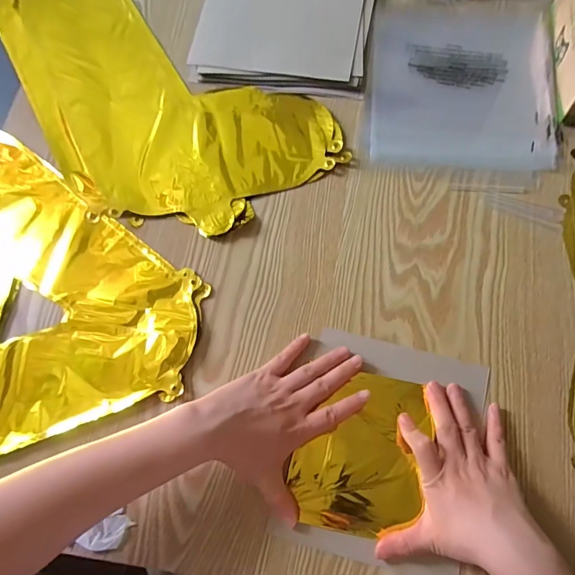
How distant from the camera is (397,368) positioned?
0.39m

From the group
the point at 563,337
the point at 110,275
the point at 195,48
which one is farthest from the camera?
the point at 195,48

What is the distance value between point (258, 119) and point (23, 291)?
316 mm

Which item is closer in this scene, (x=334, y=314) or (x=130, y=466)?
(x=130, y=466)

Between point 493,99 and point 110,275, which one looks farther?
point 493,99

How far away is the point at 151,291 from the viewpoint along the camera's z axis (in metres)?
0.45

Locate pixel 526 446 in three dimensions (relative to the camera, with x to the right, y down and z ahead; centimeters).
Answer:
(21.7, 14.5, 35.3)

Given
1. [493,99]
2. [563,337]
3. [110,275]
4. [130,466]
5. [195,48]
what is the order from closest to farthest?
[130,466]
[563,337]
[110,275]
[493,99]
[195,48]

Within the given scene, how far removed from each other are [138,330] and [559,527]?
16.61 inches

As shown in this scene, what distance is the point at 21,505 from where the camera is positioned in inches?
11.02

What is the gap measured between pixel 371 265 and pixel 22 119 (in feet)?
1.46

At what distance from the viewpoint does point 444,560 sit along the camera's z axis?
12.60 inches

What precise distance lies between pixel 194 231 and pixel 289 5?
0.33m

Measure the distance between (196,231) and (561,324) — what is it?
382 millimetres

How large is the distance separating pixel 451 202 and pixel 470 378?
7.67 inches

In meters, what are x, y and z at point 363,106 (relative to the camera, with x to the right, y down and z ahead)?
(0.092, -0.207, 0.527)

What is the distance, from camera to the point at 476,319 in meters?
0.41

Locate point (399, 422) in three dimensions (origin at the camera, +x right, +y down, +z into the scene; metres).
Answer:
(0.102, 0.125, 0.367)

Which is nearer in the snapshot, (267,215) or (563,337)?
(563,337)

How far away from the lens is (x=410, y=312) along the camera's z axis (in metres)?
0.41

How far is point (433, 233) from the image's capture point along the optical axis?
45.1 centimetres

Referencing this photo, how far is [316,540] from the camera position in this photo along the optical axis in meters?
0.34

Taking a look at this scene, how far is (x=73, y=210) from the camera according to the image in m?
0.49
